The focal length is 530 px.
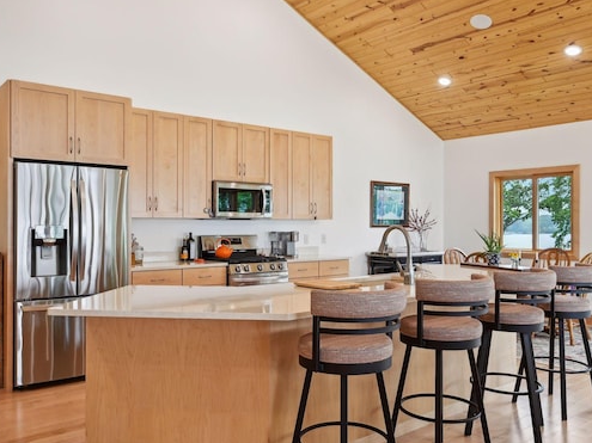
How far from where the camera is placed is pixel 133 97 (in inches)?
205

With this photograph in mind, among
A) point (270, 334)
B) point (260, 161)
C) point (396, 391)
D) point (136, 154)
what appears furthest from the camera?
point (260, 161)

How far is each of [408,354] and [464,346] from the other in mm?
337

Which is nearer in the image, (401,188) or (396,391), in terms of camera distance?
(396,391)

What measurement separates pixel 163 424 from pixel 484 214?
6313 mm

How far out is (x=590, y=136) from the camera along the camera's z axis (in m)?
6.65

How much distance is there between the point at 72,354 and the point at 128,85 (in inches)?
103

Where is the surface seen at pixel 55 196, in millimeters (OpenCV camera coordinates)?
(-1875, -196, 4087)

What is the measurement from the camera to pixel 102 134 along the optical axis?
4.34 metres

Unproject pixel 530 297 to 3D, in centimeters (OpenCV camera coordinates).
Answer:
(145, 47, 328)

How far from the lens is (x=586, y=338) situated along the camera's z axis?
3650 millimetres

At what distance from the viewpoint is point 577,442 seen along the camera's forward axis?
312cm

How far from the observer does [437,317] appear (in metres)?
3.07

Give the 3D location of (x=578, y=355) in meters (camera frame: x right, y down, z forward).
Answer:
(2.71, 1.29, 5.11)

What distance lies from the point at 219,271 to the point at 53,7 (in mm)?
2837

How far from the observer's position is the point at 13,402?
12.2 ft

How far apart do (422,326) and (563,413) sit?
58.7 inches

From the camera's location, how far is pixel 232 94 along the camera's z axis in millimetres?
5922

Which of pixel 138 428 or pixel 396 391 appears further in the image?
pixel 396 391

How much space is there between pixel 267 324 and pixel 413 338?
797 millimetres

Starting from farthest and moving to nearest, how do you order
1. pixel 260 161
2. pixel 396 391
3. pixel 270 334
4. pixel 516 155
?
1. pixel 516 155
2. pixel 260 161
3. pixel 396 391
4. pixel 270 334

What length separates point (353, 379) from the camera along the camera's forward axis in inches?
117

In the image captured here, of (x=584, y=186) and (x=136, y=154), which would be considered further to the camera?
(x=584, y=186)
